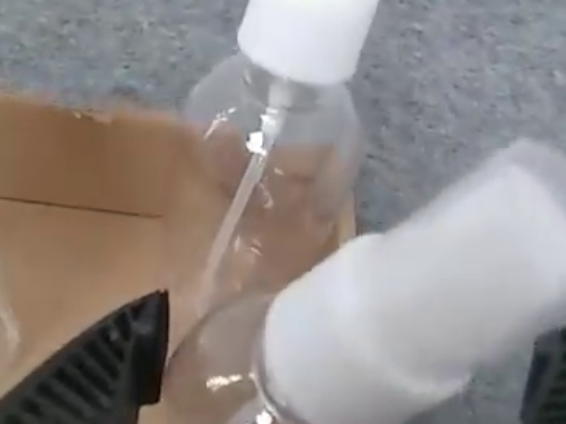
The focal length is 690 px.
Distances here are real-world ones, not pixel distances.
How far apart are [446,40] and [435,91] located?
1.26 inches

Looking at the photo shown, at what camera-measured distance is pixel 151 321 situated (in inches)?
4.50

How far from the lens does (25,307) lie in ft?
0.740

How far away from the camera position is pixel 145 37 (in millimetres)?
292

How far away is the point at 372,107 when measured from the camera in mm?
297

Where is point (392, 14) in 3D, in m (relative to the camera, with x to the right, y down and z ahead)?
(0.052, -0.094, 0.327)

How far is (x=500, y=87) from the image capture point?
1.033 ft

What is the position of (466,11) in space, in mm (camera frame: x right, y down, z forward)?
(88, -96, 334)

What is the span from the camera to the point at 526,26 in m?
0.335

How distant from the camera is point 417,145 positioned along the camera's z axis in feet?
0.954

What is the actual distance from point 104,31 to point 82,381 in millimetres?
221

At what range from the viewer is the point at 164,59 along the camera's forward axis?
0.941 ft

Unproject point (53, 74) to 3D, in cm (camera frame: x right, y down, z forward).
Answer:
(-9.2, -5.5, 27.3)

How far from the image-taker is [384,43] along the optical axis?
317 mm
